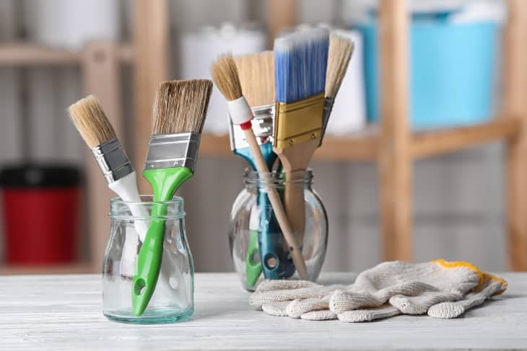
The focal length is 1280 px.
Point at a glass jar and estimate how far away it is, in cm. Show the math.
Position in the image: (125, 261)
Edge pixels: (141, 195), (153, 322)
Span in the image = √((153 − 141)² + (322 − 195)²) = 128 px
True span ≈ 11.6 cm
Distance = focal length × true span / span in the image = 1280 × 11.6 / 128 = 116.0 cm
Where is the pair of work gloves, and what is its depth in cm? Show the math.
Position in the image: (383, 292)
Edge pixels: (251, 303), (504, 283)
Span in the image = √((504 − 251)² + (303 − 283)²) = 254 px
True span ≈ 24.1 cm
Distance = focal length × true span / span in the image = 1280 × 24.1 / 254 = 121.4 cm
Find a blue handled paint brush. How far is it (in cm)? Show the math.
Position in the image: (262, 129)
Edge pixels: (251, 55), (275, 278)
Span in the image = √((275 − 251)² + (278 − 55)²) = 224 px
True span ≈ 22.2 cm
Distance = focal length × true span / span in the image = 1280 × 22.2 / 224 = 126.9 cm
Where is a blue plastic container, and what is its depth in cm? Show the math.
Position in the image: (441, 73)
Edge pixels: (364, 74), (496, 70)
Span in the image = √((496 − 364)² + (74 − 70)²) = 132 px
True span ≈ 22.0 cm
Distance = focal length × true span / span in the image = 1280 × 22.0 / 132 = 213.3 cm
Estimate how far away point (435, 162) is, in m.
2.432
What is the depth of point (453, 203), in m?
2.443
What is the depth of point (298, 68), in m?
1.194
